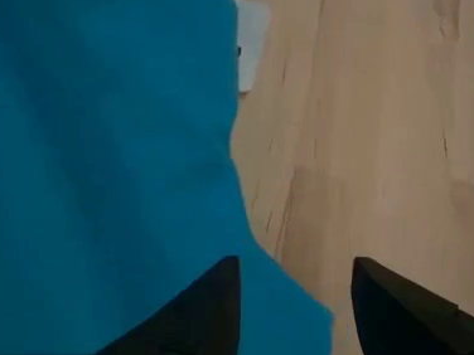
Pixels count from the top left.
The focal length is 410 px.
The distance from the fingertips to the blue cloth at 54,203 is 0.110 m.
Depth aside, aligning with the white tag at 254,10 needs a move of 0.019 m to the left and 0.080 m up.
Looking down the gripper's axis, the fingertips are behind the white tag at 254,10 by 0.136 m.
